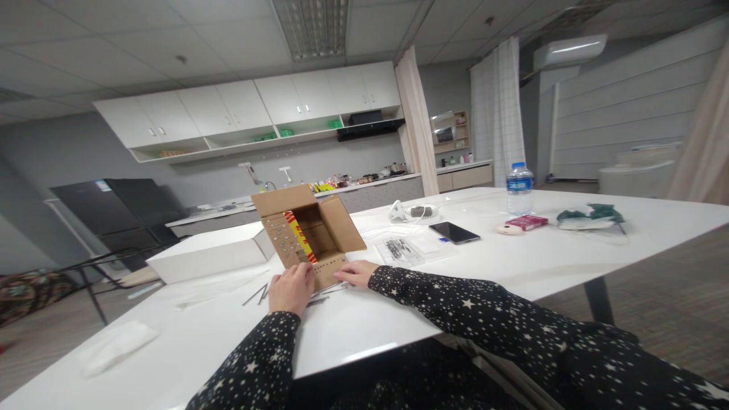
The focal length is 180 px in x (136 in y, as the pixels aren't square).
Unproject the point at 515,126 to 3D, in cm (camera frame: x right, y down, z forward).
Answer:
(195.9, -139.5, 231.0)

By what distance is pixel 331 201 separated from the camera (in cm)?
46.5

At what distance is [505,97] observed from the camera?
7.207 ft

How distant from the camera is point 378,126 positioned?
2364 millimetres

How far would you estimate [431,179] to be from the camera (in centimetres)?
228.5

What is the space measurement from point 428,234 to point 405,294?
323 millimetres

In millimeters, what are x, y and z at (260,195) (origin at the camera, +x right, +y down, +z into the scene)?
(-266, -41, 460)

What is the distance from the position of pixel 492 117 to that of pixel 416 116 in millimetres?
1329

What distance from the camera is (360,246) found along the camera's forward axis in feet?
1.512

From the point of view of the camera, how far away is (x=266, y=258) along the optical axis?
66.1cm

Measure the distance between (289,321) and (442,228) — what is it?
0.532 m

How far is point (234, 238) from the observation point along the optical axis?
0.655 metres

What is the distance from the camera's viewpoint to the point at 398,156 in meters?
2.783

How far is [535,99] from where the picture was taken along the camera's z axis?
2.545m

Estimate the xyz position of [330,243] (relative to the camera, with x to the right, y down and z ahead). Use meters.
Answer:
(-0.119, 0.171, 0.636)

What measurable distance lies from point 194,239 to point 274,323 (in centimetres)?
67.6

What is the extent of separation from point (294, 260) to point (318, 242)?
175mm
